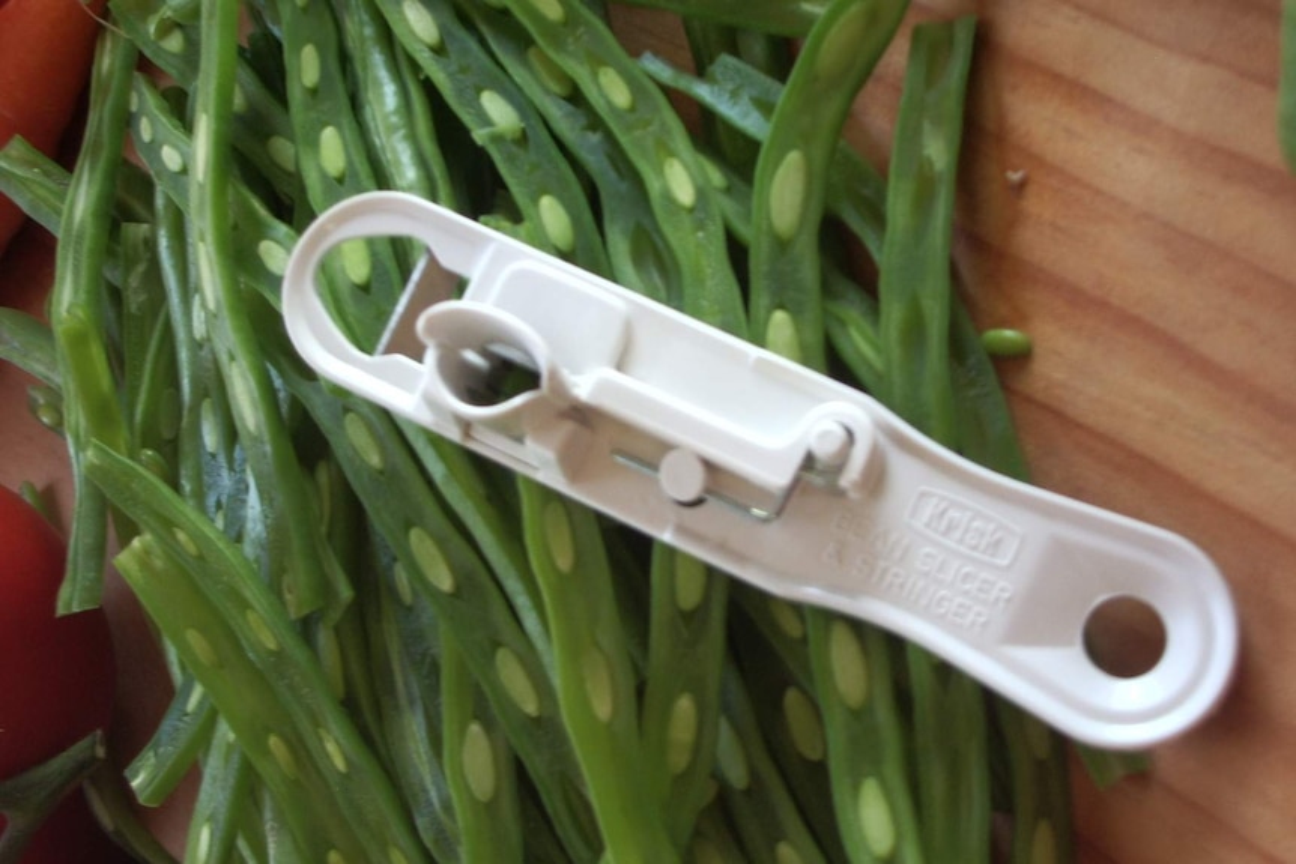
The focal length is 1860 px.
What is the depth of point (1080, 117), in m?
0.272
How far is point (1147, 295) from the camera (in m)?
0.265
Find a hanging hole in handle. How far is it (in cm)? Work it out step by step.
Location: (1125, 636)
Endpoints: (1095, 606), (1155, 666)
Size in pixels = √((1155 − 1095)² + (666 − 606)²) = 85 px
Real size ≈ 1.2 cm
Distance from the camera = focal length × real size / size in pixels = 1860 × 1.2 / 85 = 26.3 cm
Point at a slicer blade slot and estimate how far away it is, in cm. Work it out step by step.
Location: (415, 302)
Endpoints: (390, 353), (441, 265)
Size in pixels = √((441 − 390)² + (353 − 265)²) = 102 px
Real size ≈ 1.6 cm
Distance from the camera = focal length × real size / size in pixels = 1860 × 1.6 / 102 = 29.2 cm
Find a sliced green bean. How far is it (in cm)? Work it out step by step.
Location: (90, 314)
Endpoints: (77, 607), (104, 30)
Size in pixels = √((104 − 77)² + (607 − 30)²) = 578 px
Real size ≈ 10.4 cm
Distance from the camera = focal length × real size / size in pixels = 1860 × 10.4 / 578 = 33.5 cm
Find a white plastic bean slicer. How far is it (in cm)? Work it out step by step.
Location: (772, 471)
Endpoints: (298, 253), (1223, 681)
Size in pixels = √((1223 − 298)² + (681 − 253)²) = 1019 px
Real size ≈ 14.4 cm
Distance from the camera = focal length × real size / size in pixels = 1860 × 14.4 / 1019 = 26.3 cm
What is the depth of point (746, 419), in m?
0.265
